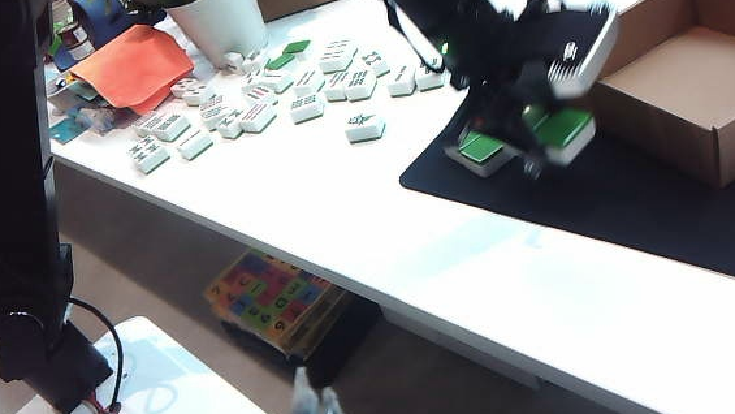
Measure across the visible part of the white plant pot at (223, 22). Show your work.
Physical size ~ 13.4 cm
Opposite edges: (191, 40), (257, 6)
Size in pixels = sqrt((257 - 191)**2 + (40 - 6)**2) = 74 px
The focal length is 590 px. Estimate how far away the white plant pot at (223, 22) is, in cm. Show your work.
Distance from the camera = focal length * physical size / size in pixels = 590 * 13.4 / 74 = 106.8 cm
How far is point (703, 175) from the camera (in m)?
0.475
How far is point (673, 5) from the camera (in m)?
0.626
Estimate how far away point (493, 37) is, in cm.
45.0
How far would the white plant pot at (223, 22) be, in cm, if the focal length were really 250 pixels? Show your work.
Distance from the camera = focal length * physical size / size in pixels = 250 * 13.4 / 74 = 45.3 cm
